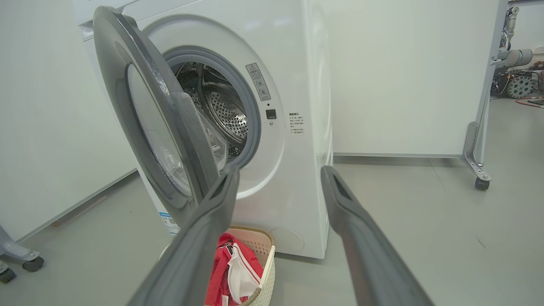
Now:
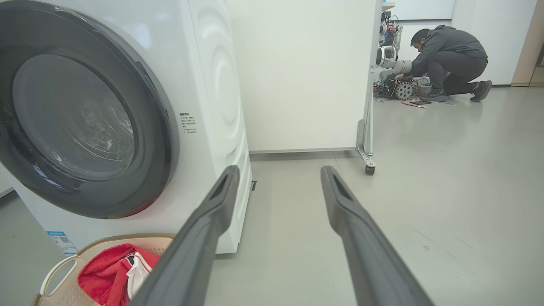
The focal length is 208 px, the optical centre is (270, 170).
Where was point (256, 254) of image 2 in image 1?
[343, 264]
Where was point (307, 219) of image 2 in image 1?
[402, 234]
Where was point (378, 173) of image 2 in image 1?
[492, 188]
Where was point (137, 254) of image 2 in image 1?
[235, 244]
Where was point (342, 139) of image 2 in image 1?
[445, 144]
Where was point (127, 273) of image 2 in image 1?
[228, 262]
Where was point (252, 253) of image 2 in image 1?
[338, 262]
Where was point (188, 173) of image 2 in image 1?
[287, 172]
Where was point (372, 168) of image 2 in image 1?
[486, 182]
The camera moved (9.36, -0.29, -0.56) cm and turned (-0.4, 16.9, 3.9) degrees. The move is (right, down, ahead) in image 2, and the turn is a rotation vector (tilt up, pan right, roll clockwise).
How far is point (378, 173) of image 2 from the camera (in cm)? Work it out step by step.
Same point in image 1: (492, 188)
Lens distortion: too large to triangulate
Depth by eye ≈ 102.6 cm
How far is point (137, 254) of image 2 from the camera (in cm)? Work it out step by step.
Same point in image 1: (235, 244)
Lens distortion: small
With the camera's turn undone = (235, 244) rotated by (0.4, -16.9, -3.9) degrees = (173, 254)
Shift in x = 173 − 137 = 36 px
Pixels from centre = 173 − 270 = -97 px
Depth = (focal length × move right − pixels from centre × move ahead) / shift = (208 × 9.36 − (-97) × (-0.56)) / 36 = (1946.88 − 54.32) / 36 = 1892.56 / 36 = 52.6 cm
